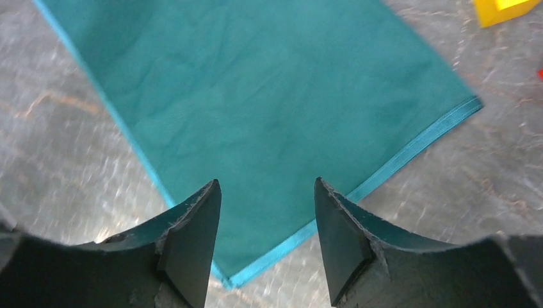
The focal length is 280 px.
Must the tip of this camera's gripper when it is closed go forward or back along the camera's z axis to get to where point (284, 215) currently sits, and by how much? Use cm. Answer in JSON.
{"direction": "forward", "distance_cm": 7.8}

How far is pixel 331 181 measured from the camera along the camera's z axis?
21.8cm

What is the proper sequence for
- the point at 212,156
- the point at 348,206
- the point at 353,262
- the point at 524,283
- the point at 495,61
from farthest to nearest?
the point at 212,156, the point at 495,61, the point at 348,206, the point at 353,262, the point at 524,283

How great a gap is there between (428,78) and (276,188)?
141 mm

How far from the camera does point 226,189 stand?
0.243 meters

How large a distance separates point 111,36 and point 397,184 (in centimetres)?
30.4

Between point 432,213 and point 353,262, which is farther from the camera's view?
point 432,213

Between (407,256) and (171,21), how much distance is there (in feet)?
0.932

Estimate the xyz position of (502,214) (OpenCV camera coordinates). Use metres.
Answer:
(0.157, 0.040, 0.185)

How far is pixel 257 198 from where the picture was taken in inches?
9.23

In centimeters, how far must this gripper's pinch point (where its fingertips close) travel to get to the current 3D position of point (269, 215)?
8.9

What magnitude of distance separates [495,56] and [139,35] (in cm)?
30.1

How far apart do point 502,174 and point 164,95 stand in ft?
0.910

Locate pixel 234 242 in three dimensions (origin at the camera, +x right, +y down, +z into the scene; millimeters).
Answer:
(-31, 76, 240)

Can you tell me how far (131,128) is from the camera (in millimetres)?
273

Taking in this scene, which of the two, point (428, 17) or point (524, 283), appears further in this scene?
point (428, 17)

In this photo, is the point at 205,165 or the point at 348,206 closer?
the point at 348,206

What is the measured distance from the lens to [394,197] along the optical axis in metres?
0.205

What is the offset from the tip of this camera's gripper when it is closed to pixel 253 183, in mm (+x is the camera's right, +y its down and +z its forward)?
(-13, 7, 86)

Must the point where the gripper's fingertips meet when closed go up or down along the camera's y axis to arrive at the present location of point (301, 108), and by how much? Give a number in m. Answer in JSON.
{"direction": "up", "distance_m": 0.054}

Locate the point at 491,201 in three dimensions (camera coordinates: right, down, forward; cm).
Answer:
(15.1, 3.2, 18.7)

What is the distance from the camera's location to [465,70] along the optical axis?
0.632 feet

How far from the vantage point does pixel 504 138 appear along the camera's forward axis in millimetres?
186

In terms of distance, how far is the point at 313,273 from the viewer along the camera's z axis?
0.724ft

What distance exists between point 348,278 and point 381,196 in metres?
0.136

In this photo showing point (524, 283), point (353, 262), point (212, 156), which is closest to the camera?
point (524, 283)

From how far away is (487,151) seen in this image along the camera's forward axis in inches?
7.42
